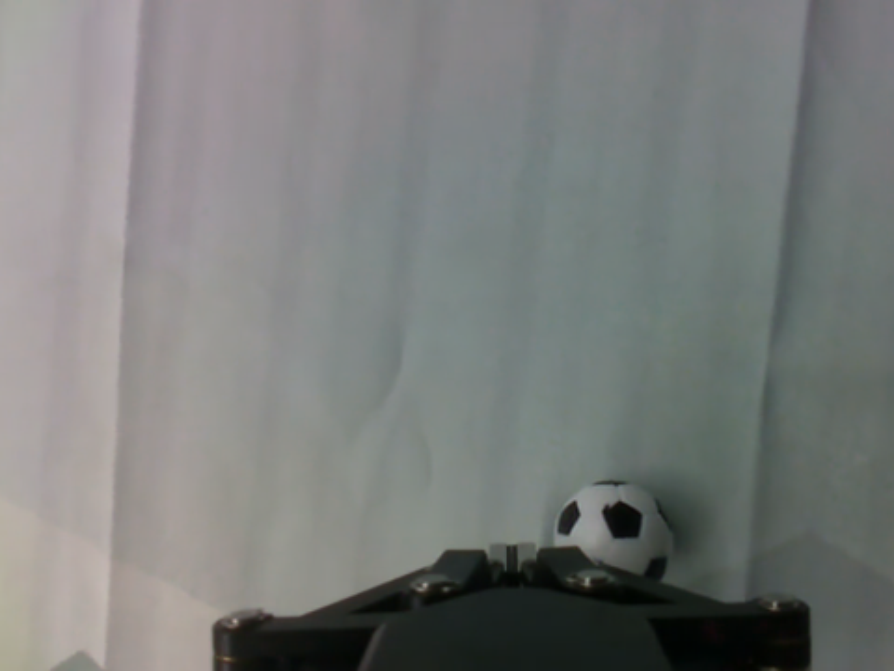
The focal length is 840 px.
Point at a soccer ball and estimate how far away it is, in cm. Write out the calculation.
Position in the image: (609, 522)
Endpoints: (563, 507), (670, 540)
Span in pixels = √((670 - 563)² + (540 - 507)²) = 112 px
Real span ≈ 3.2 cm
Depth = focal length × real span / span in pixels = 840 × 3.2 / 112 = 24.0 cm
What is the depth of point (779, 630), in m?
0.112
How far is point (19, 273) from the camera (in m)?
0.293
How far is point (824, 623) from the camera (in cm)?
25.7
